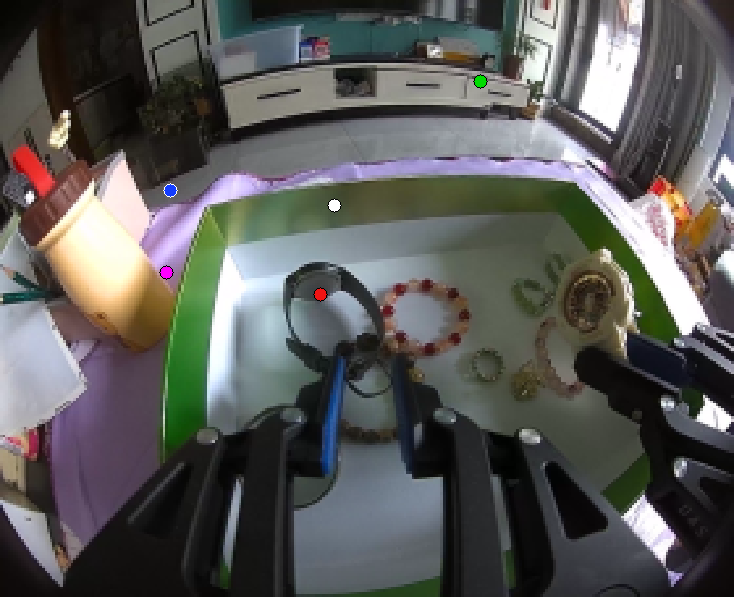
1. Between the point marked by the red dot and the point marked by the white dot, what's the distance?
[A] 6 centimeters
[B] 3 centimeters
A
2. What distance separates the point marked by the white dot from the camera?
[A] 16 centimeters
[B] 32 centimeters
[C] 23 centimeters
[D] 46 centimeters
A
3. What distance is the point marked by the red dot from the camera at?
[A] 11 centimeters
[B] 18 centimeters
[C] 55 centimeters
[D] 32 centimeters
B
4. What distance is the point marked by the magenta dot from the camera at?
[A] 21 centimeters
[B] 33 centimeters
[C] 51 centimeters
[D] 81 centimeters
A
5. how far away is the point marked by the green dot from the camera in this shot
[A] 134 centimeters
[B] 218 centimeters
A
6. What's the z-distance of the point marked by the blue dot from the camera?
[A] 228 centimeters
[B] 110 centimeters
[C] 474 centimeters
B
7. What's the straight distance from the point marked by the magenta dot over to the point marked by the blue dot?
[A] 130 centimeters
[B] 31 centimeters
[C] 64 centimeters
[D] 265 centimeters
A
